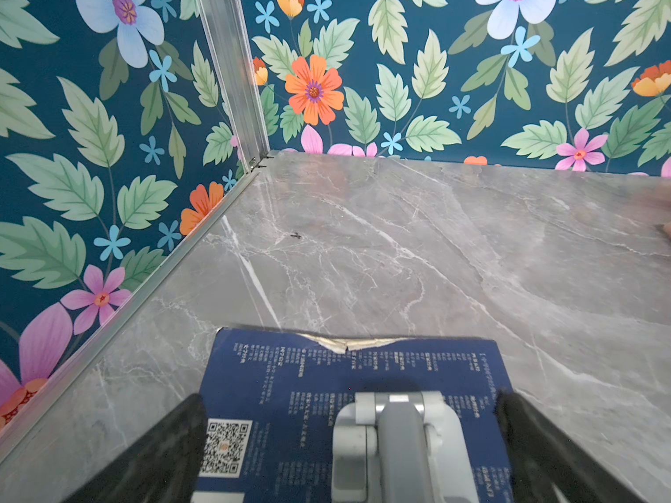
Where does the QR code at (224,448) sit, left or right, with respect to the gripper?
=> Left.
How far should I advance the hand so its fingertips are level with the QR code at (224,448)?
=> 32 mm.
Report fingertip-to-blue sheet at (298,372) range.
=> 98 mm.
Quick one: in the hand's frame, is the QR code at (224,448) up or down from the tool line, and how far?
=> Down 72 mm.
